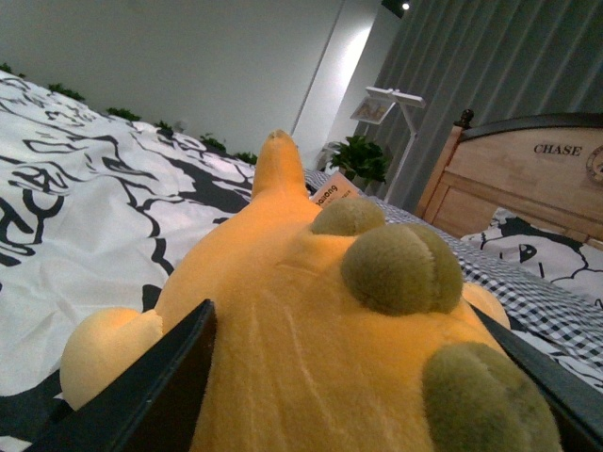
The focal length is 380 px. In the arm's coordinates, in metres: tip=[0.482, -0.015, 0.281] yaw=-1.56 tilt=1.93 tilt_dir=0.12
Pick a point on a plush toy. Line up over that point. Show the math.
Plush toy: at (352, 347)
Where the gripper would land: (331, 313)
Error right in the image ≈ -0.001 m
Error up in the image ≈ -0.032 m
Image right, in the arm's axes = (cos(yaw), sin(yaw)) = (cos(-1.56), sin(-1.56)) = (0.011, -1.000)
Image up, in the arm's axes = (-sin(yaw), cos(yaw)) = (1.000, 0.011)
Move = error right × image right + error up × image up = -0.001 × (0.011, -1.000) + (-0.032) × (1.000, 0.011) = (-0.032, 0.001) m
Target = tip + move = (0.482, -0.015) + (-0.032, 0.001) = (0.450, -0.014) m
Distance to move = √((-0.032)² + 0.001²) = 0.032 m
Lined up before moving (within 0.02 m)? 0.032 ≥ 0.02, so no
